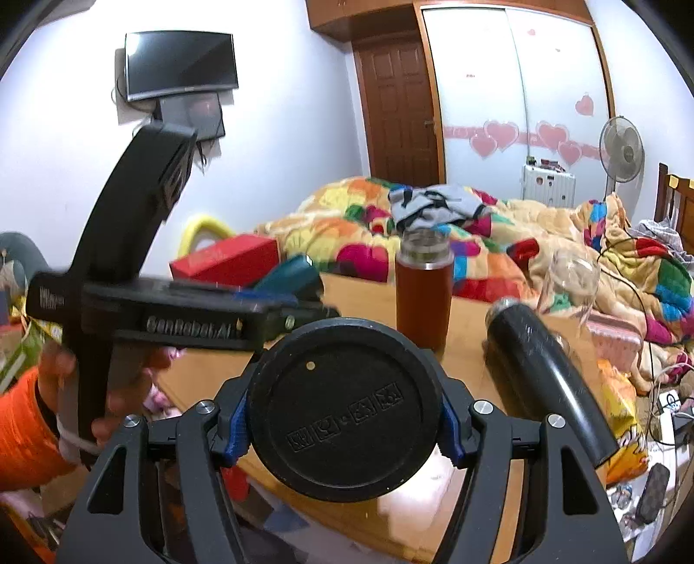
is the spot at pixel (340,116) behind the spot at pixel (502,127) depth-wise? Yes
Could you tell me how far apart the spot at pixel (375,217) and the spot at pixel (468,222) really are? About 0.39 metres
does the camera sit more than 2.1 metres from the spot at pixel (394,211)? No
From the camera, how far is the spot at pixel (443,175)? About 1.94 metres
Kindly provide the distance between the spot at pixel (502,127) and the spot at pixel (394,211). About 1.54 metres
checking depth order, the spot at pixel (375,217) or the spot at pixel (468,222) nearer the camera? The spot at pixel (468,222)
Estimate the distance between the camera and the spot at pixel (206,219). About 1.31 metres
